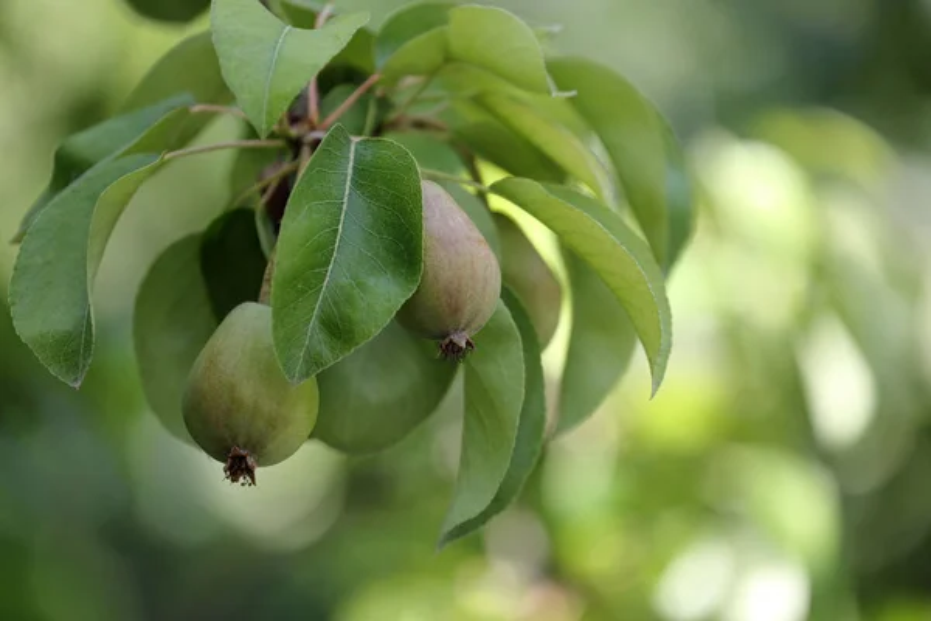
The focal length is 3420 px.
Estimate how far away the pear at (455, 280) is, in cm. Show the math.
Edges: (422, 179), (458, 358)
Physical size ≈ 4.4 cm
Apparent size = √((458 − 422)² + (358 − 179)²) = 183 px
Depth = focal length × physical size ÷ apparent size = 3420 × 4.4 ÷ 183 = 82.2 cm
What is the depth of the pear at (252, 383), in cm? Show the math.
Edges: (208, 340), (296, 452)
Physical size ≈ 3.4 cm
Apparent size = √((296 − 208)² + (452 − 340)²) = 142 px
Depth = focal length × physical size ÷ apparent size = 3420 × 3.4 ÷ 142 = 81.9 cm
